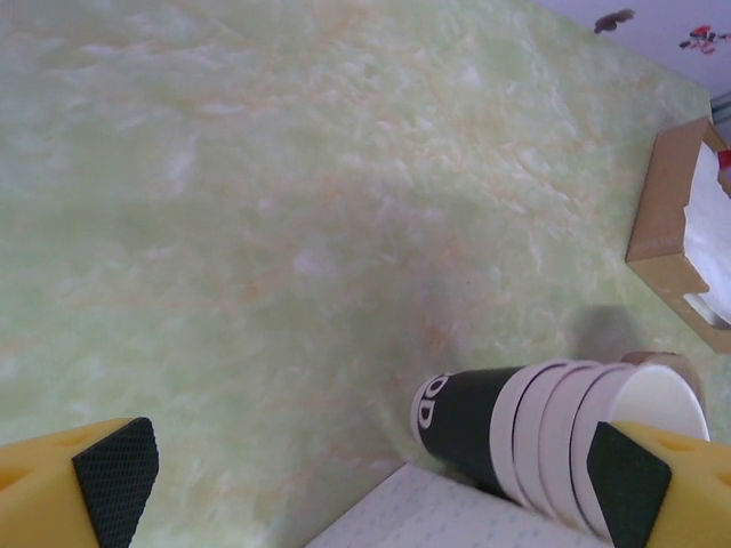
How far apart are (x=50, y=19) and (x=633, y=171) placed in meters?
0.565

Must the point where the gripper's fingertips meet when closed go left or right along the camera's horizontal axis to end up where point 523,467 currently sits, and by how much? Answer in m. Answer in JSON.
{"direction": "right", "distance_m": 0.078}

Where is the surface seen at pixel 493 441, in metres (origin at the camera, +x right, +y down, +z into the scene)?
(0.070, 0.091, 0.242)

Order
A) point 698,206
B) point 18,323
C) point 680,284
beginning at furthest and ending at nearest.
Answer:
point 698,206
point 680,284
point 18,323

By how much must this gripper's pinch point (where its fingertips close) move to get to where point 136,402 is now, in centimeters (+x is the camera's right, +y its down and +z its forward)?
(-12.8, 4.2, 15.2)

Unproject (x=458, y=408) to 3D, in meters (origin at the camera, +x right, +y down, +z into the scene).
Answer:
(0.058, 0.084, 0.279)

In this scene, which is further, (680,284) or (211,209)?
(680,284)

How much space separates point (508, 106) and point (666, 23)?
261 millimetres

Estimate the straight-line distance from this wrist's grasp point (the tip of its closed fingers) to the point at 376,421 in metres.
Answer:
0.234

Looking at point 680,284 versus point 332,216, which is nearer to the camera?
point 332,216

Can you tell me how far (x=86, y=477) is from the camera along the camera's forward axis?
0.238 ft

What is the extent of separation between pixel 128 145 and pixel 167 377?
0.139 m

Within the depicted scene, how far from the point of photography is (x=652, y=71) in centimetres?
58.1

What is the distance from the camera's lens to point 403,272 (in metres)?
0.346

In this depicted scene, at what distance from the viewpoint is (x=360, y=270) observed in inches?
12.93

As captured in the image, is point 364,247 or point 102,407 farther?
point 364,247

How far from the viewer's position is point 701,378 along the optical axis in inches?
20.88

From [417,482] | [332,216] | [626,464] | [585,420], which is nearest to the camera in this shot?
[626,464]

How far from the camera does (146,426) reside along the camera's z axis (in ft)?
0.301

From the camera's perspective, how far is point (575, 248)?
451 millimetres

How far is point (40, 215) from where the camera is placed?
0.783ft

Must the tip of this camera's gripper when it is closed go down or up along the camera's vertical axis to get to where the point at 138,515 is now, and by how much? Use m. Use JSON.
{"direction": "down", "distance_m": 0.019}

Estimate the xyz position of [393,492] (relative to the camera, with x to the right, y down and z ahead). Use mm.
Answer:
(18, 143, 292)

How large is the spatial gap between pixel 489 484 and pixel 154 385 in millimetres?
202

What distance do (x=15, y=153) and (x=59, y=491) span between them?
0.242 metres

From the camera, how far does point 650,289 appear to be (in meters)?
0.505

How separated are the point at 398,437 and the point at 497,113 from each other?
306 millimetres
